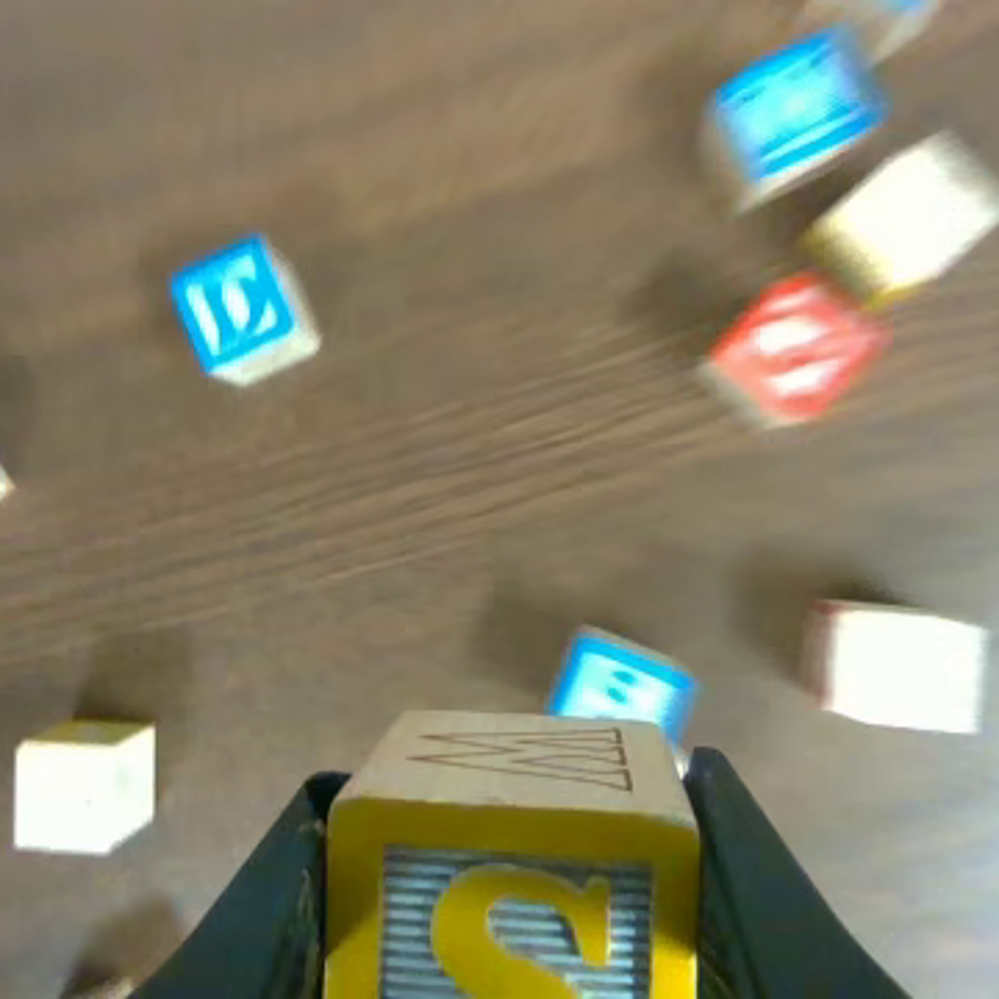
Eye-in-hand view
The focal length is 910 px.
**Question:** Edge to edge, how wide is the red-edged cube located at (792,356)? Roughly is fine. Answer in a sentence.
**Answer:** The red-edged cube located at (792,356) is roughly 40mm across.

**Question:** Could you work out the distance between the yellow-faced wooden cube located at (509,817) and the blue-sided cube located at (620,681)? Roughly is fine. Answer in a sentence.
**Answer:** The vector from the yellow-faced wooden cube located at (509,817) to the blue-sided cube located at (620,681) has a length of 184mm.

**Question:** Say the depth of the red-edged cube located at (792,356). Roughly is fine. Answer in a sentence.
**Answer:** The red-edged cube located at (792,356) sits 253mm from the camera.

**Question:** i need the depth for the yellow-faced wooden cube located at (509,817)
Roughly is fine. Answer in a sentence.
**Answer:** In camera coordinates, the yellow-faced wooden cube located at (509,817) has a depth of 78mm.

